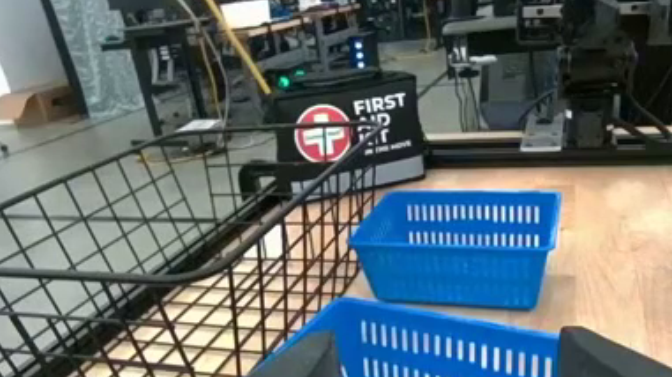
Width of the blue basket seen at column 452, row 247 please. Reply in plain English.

Probably around 13.9 cm.

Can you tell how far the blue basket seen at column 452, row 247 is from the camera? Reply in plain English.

The depth is 39.8 cm.

